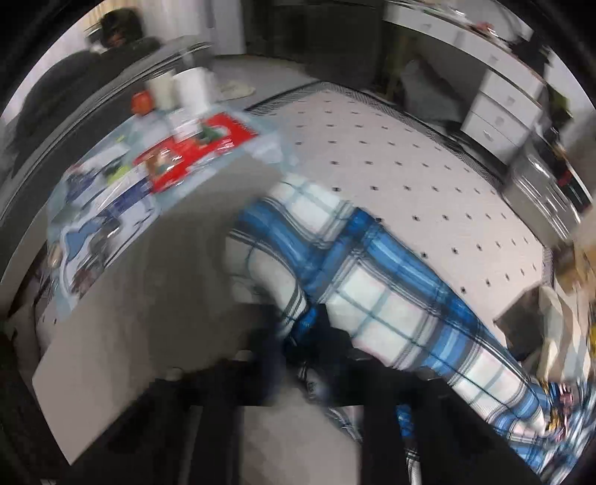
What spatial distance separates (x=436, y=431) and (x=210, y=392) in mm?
67

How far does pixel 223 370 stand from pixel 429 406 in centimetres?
6.9

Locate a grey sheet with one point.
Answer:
(167, 261)

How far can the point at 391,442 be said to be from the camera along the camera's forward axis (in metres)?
0.039

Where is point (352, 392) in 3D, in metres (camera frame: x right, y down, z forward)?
(0.018, 0.048, 0.068)

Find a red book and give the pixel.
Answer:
(202,146)

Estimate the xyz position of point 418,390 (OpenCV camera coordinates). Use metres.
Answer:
(0.040, 0.046, 0.061)

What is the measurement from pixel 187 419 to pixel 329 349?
5.9 centimetres

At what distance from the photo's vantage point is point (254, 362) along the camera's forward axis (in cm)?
7.4

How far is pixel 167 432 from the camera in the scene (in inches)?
1.60

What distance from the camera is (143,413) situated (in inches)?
1.85

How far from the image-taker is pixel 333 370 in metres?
0.074

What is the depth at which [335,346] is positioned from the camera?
86 mm

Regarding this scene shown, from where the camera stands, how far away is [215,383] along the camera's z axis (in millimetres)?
62

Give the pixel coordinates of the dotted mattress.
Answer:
(409,156)

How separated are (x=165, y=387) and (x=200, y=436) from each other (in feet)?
0.092

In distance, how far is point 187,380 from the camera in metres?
0.065
